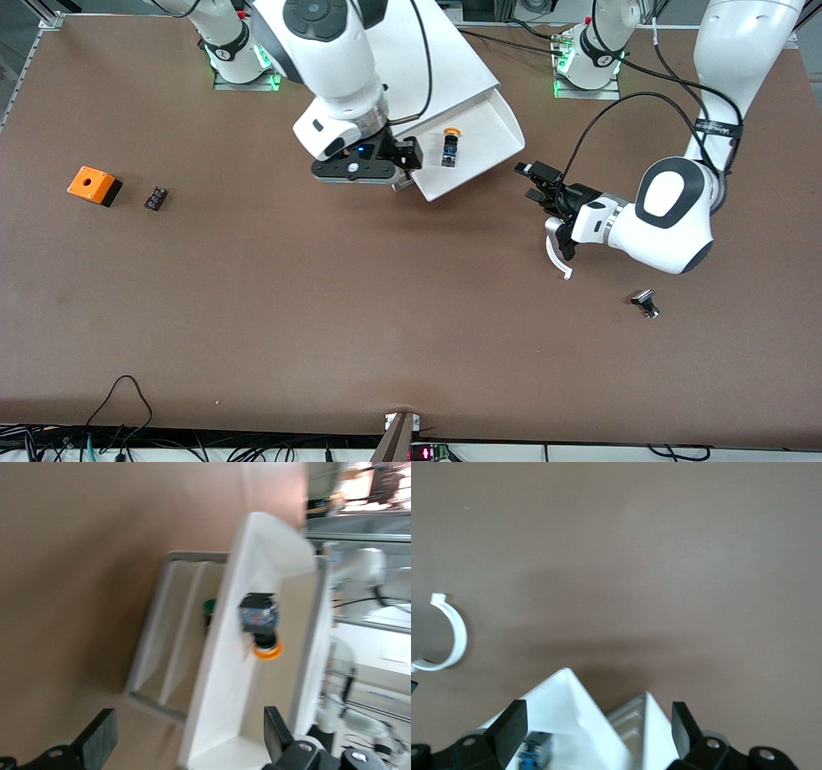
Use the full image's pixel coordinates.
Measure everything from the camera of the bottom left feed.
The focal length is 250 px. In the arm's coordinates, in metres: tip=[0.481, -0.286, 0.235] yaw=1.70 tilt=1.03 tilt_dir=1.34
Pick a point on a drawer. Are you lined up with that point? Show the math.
Drawer: at (231, 674)
Going straight down, the gripper lands at: (20, 632)
Error right in the picture ≈ 0.123 m
Error up in the picture ≈ -0.055 m
Picture right, in the arm's axes = (cos(yaw), sin(yaw)) = (cos(1.70), sin(1.70)) = (-0.129, 0.992)
Picture up, in the arm's axes = (-sin(yaw), cos(yaw)) = (-0.992, -0.129)
Move = error right × picture right + error up × picture up = 0.123 × (-0.129, 0.992) + (-0.055) × (-0.992, -0.129) = (0.039, 0.129) m
Target = tip + move = (0.481, -0.286) + (0.039, 0.129) = (0.520, -0.157) m
Distance to move = √(0.039² + 0.129²) = 0.135 m
Lined up (within 0.02 m)? 0.135 ≥ 0.02, so no
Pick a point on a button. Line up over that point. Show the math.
Button: at (260, 626)
Going straight down, the gripper lands at: (20, 632)
Error right in the picture ≈ 0.154 m
Error up in the picture ≈ 0.001 m
Picture right, in the arm's axes = (cos(yaw), sin(yaw)) = (cos(1.70), sin(1.70)) = (-0.129, 0.992)
Picture up, in the arm's axes = (-sin(yaw), cos(yaw)) = (-0.992, -0.129)
Move = error right × picture right + error up × picture up = 0.154 × (-0.129, 0.992) + 0.001 × (-0.992, -0.129) = (-0.021, 0.153) m
Target = tip + move = (0.481, -0.286) + (-0.021, 0.153) = (0.460, -0.133) m
Distance to move = √((-0.021)² + 0.153²) = 0.154 m
Lined up before the move (within 0.02 m)? 0.154 ≥ 0.02, so no
